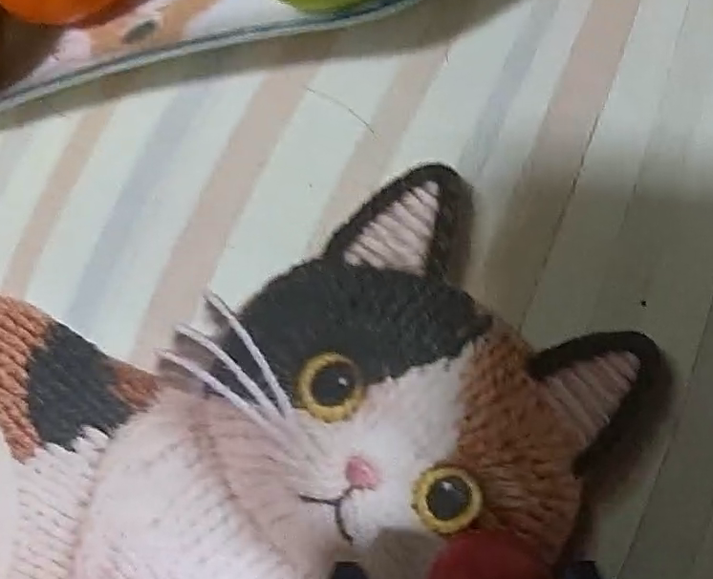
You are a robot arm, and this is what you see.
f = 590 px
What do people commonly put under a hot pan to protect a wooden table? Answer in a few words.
A trivet or heatproof mat
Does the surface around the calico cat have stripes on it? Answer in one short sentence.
Yes, the surface around the cat is striped.
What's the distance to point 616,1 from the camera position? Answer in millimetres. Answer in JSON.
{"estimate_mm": 164}
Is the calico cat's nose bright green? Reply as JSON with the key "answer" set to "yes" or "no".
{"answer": "no"}
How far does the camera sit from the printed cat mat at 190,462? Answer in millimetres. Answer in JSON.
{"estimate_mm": 145}
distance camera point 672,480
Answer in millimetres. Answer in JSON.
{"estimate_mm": 121}
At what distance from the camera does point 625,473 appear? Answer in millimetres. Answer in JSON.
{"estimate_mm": 124}
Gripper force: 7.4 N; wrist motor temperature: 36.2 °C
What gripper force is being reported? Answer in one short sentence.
The gripper force is 7.4 N.
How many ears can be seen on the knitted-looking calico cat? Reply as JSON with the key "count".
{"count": 2}
